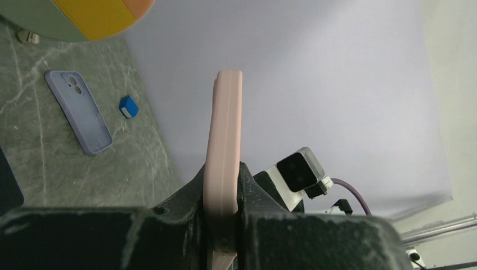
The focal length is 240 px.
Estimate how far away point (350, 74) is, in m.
0.749
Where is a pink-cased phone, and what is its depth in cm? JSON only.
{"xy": [223, 160], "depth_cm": 9.2}
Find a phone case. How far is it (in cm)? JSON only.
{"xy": [67, 84], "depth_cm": 42.3}
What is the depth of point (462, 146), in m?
0.795
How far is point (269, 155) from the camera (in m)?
0.797
